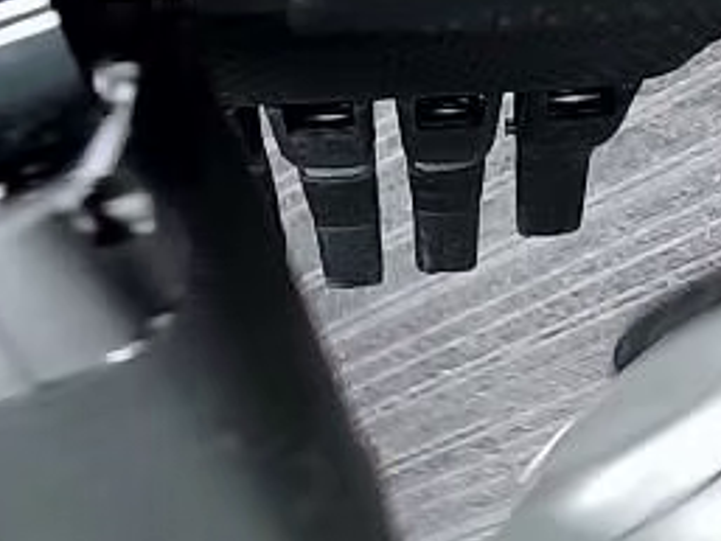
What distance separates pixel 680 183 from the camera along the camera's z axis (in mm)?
619

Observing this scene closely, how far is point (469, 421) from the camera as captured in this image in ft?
2.045

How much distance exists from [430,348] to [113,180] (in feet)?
1.940

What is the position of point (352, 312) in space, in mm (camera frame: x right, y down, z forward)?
(-7, 34, 666)

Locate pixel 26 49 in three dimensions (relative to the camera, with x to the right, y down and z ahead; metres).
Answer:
(-0.021, -0.014, 0.057)

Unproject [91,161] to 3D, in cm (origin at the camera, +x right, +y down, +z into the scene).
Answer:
(-1.7, -0.7, 5.4)

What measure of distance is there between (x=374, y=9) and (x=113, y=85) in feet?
0.062

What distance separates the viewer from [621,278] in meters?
0.615

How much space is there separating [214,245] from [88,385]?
13 mm

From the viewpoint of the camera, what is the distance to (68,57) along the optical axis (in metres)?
0.057

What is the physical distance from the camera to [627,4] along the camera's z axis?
6.3 centimetres

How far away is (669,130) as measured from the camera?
62.5cm

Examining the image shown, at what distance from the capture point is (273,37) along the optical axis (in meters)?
0.072

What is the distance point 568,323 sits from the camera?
0.614 m

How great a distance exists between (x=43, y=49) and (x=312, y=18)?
19 mm

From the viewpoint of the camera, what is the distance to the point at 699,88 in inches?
24.43
